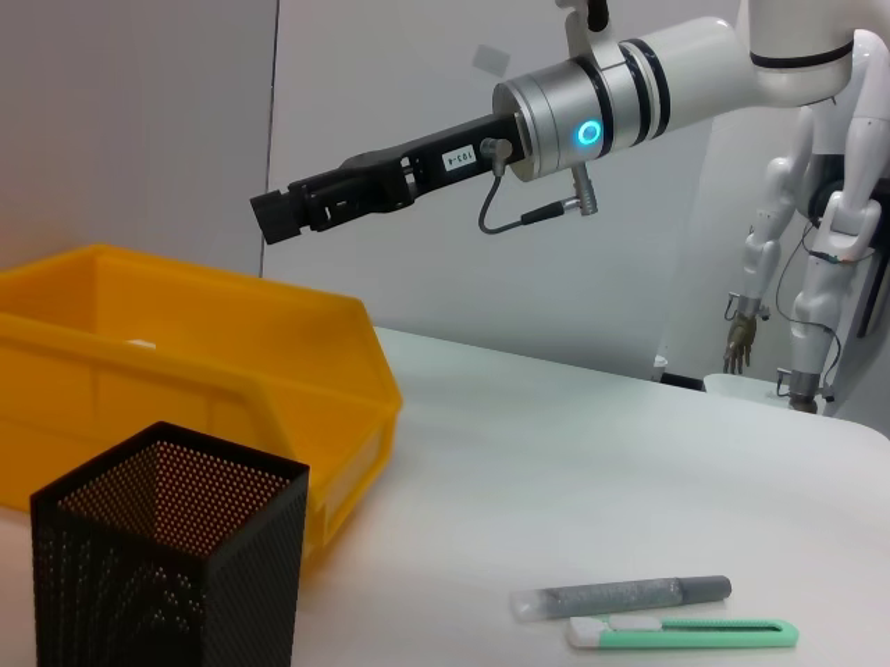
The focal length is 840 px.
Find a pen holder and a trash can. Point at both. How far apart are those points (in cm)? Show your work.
Pen holder: pixel (166, 555), depth: about 27.7 cm
Trash can: pixel (207, 361), depth: about 39.5 cm
Difference across the image: about 6.2 cm
Depth difference = 39.5 - 27.7 = 11.8 cm
Straight-line distance = sqrt(difference across the image^2 + depth difference^2) = sqrt(6.2^2 + 11.8^2) = 13.3 cm
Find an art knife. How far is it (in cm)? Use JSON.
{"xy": [687, 635], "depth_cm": 42.8}
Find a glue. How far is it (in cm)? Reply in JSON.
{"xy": [625, 596], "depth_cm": 45.1}
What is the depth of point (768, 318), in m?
2.269
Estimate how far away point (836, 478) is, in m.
0.642
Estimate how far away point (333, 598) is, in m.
0.432
